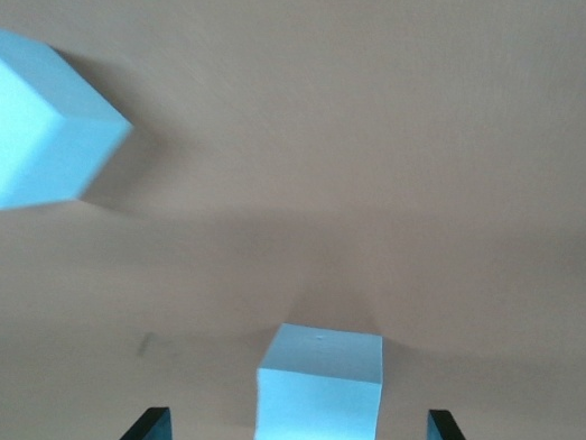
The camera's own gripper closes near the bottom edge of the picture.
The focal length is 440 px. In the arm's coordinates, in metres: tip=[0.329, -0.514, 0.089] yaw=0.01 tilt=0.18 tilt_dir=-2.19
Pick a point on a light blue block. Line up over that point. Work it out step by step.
Light blue block: at (318, 401)
Where the gripper would land: (312, 387)
Offset right in the picture ~ 0.003 m
Offset up in the picture ~ -0.007 m
Picture right, in the arm's axes = (cos(yaw), sin(yaw)) = (cos(0.01), sin(0.01)) = (1.000, 0.010)
Picture up, in the arm's axes = (-sin(yaw), cos(yaw)) = (-0.010, 1.000)
Move = offset right * picture right + offset up * picture up = 0.003 * (1.000, 0.010) + (-0.007) * (-0.010, 1.000) = (0.003, -0.007) m
Target = tip + move = (0.329, -0.514) + (0.003, -0.007) = (0.332, -0.521) m
Distance to move = sqrt(0.003**2 + (-0.007)**2) = 0.008 m
Lined up to begin with (within 0.02 m)? 0.008 < 0.02, so yes
